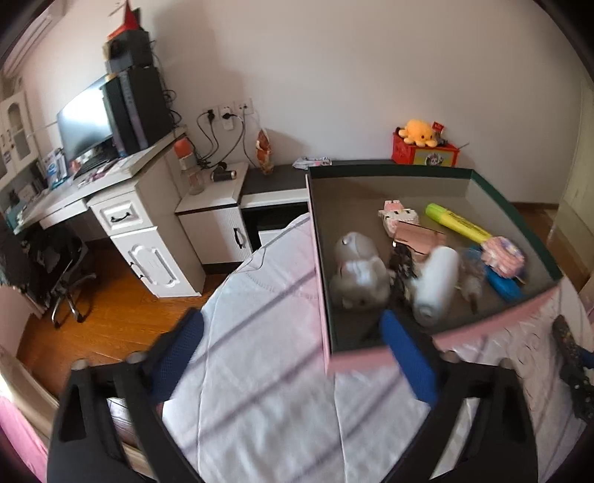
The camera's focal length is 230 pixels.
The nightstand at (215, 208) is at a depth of 36.0in.
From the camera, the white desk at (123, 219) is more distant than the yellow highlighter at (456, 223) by 19.2in.
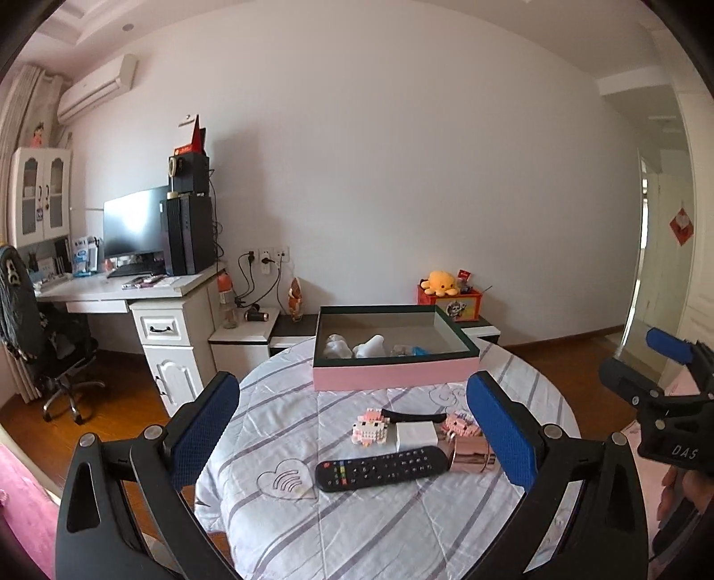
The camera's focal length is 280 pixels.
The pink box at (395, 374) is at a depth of 16.7in.
